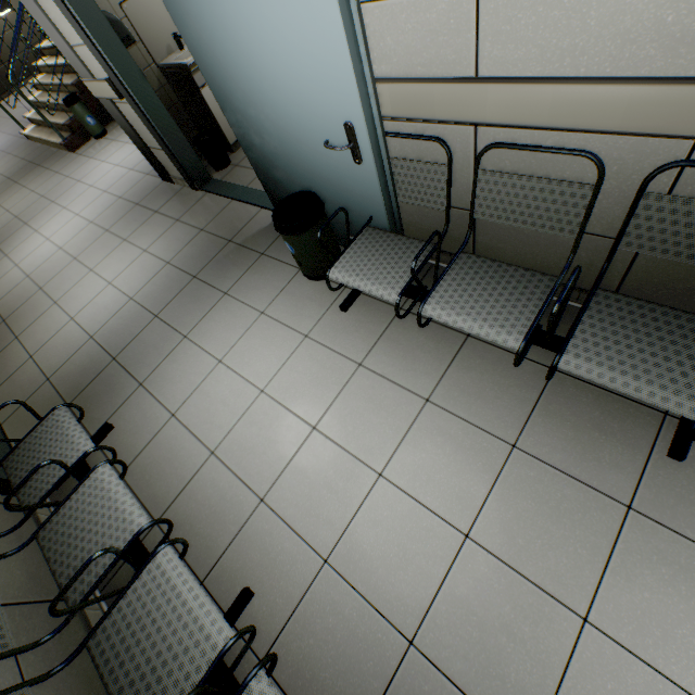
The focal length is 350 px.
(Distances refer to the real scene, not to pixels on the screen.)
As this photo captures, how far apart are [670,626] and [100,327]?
14.1ft

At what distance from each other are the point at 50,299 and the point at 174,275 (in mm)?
1664

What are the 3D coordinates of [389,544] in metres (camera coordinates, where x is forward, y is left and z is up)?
(1.71, -0.21, -0.97)

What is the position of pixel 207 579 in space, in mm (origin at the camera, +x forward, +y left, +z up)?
(1870, 751, -1248)

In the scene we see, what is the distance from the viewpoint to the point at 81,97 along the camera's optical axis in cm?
607

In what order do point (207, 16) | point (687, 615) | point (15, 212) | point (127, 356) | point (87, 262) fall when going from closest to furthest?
point (687, 615), point (207, 16), point (127, 356), point (87, 262), point (15, 212)

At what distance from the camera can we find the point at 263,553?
1857mm

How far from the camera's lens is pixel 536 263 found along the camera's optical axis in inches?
81.0

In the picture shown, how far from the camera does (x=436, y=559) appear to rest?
163cm

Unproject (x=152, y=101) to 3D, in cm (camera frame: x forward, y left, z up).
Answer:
(344, 193, 243)

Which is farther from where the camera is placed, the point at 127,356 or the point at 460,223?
the point at 127,356

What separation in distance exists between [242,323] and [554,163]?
226 centimetres

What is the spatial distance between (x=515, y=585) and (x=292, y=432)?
1.36 meters

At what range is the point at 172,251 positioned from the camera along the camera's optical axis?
365 cm

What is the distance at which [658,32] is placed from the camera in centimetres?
108

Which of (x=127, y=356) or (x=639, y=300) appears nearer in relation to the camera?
(x=639, y=300)

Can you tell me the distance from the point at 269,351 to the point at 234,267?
1105 mm

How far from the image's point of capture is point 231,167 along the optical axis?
4238 millimetres

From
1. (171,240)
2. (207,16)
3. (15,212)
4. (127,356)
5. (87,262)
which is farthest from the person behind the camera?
(15,212)

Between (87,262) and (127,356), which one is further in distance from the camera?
(87,262)

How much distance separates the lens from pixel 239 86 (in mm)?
2160

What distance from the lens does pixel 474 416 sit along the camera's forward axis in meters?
1.91

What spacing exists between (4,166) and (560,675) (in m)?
10.9
